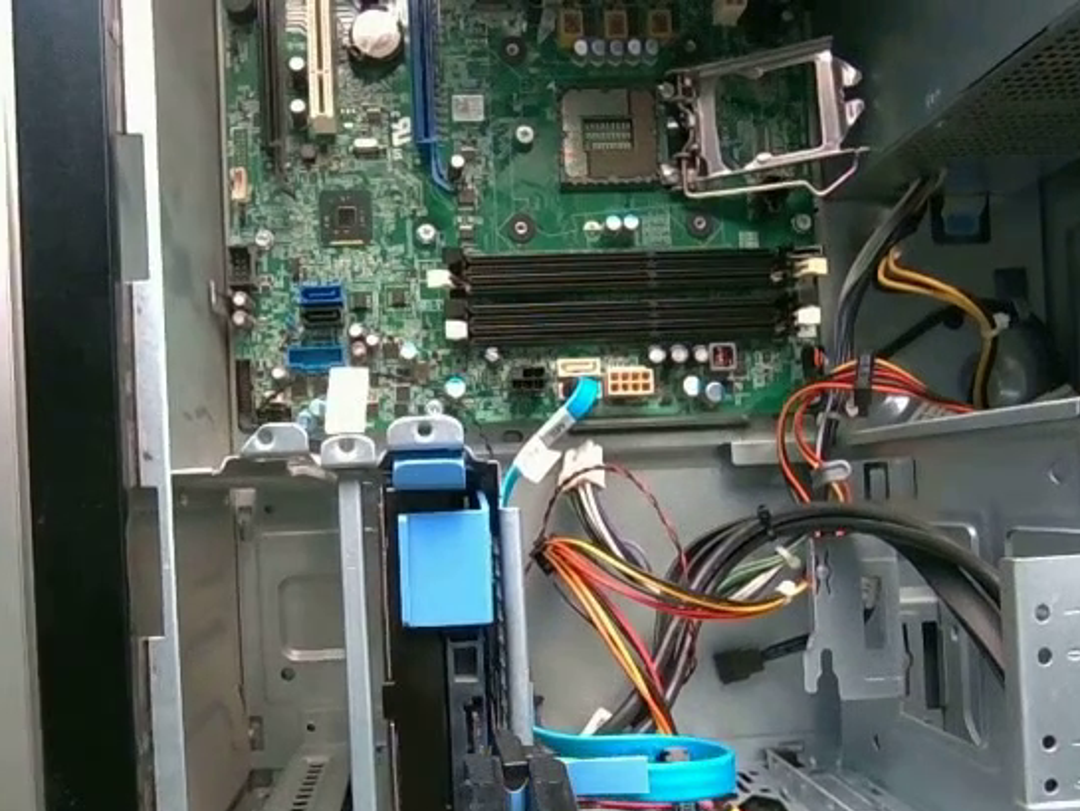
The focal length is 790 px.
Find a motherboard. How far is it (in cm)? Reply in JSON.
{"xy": [462, 219], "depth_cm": 32.2}
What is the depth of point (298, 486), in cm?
32.9
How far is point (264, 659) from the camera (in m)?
0.329
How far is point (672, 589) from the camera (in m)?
0.261
